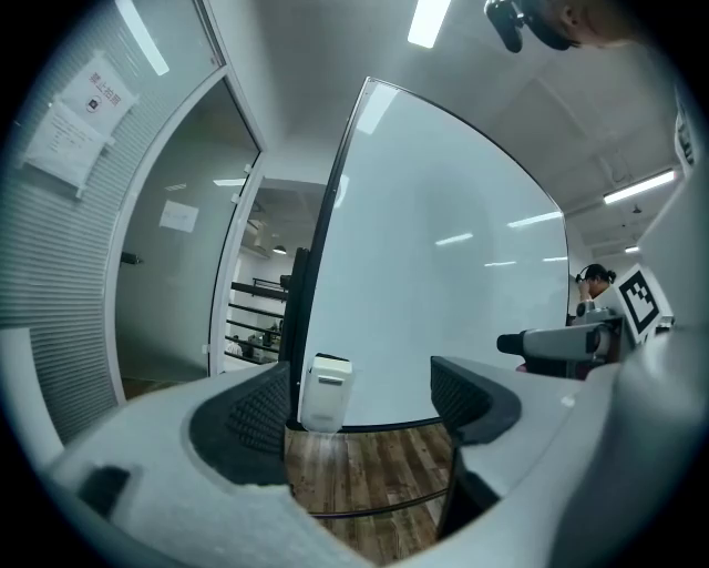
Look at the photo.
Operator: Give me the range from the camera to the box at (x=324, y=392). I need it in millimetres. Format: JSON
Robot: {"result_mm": 195}
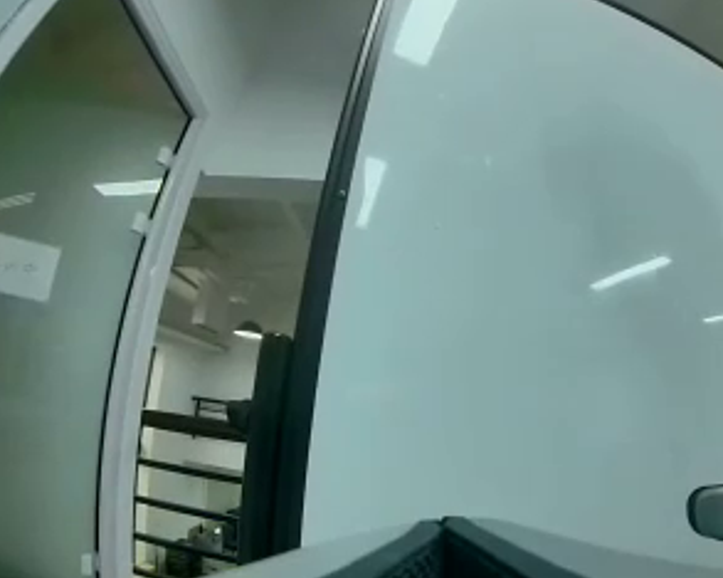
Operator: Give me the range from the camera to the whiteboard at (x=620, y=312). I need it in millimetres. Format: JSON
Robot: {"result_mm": 270}
